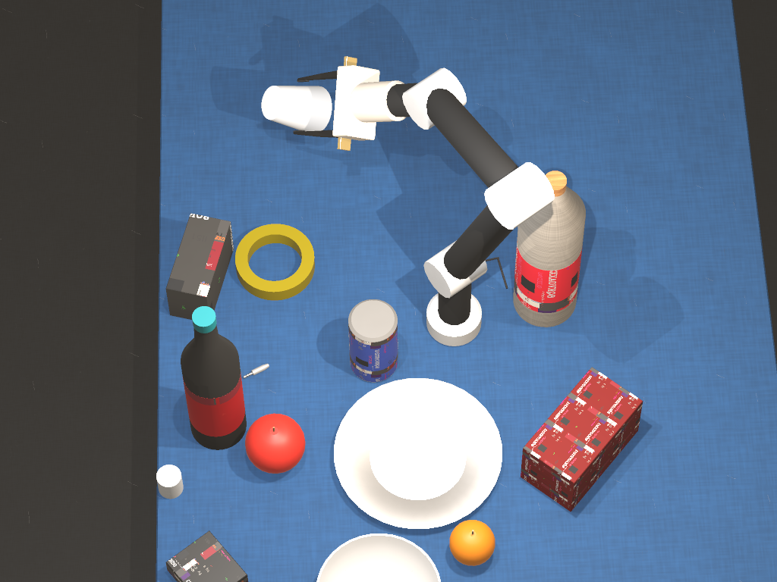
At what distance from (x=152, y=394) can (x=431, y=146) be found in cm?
80.3

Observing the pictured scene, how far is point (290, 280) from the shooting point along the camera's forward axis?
12.130ft

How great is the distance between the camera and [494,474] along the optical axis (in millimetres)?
3554

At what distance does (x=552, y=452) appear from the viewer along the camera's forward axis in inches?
137.37

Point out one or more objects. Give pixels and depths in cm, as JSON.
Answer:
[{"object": "cup", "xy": [297, 106], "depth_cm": 368.9}, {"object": "bottle", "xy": [212, 385], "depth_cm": 343.3}]

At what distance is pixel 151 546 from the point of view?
167.17 inches

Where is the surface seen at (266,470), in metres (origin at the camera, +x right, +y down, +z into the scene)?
(-0.162, 0.239, 3.539)

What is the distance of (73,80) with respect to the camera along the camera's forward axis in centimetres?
469.6

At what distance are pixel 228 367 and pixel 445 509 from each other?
35.6cm

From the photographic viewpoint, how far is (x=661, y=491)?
3558 millimetres

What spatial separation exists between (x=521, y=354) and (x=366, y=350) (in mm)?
236

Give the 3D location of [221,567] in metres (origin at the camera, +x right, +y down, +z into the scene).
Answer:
(-0.219, 0.361, 3.478)

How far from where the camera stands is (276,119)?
12.101 ft

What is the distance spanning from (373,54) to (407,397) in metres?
0.579

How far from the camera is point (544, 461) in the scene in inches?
137.14

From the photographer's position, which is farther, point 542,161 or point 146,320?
point 146,320

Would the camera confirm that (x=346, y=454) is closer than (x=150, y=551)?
Yes

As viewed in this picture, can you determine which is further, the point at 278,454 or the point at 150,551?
the point at 150,551
